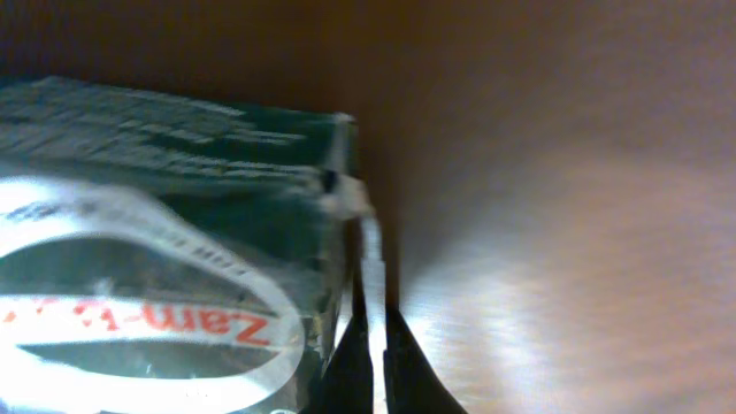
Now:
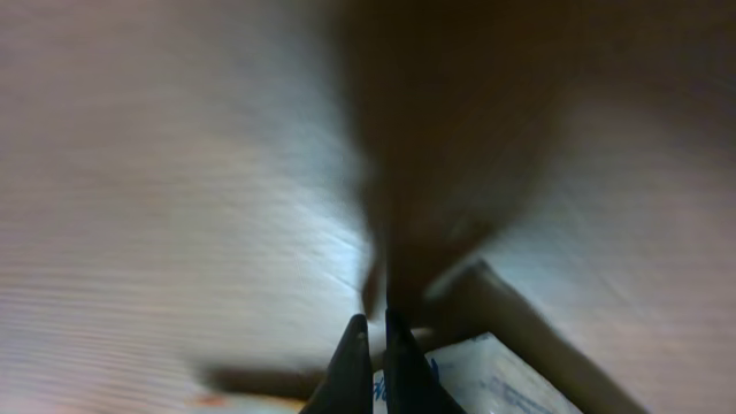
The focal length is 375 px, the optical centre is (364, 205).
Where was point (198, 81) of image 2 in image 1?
out of view
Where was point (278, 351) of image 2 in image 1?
out of view
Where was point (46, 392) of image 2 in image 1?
out of view
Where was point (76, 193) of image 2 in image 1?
out of view
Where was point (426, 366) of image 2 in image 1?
on the gripper
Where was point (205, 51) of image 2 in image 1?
out of view
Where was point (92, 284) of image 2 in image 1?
out of view
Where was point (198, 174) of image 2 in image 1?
out of view
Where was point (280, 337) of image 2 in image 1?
out of view
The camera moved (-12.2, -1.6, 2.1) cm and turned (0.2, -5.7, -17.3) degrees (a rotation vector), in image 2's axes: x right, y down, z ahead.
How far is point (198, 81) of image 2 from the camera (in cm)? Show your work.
Same point in image 1: out of view, so can't triangulate
Estimated depth ≈ 7.8 cm
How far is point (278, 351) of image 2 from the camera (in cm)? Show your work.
Same point in image 1: out of view, so can't triangulate
Estimated depth ≈ 12.6 cm
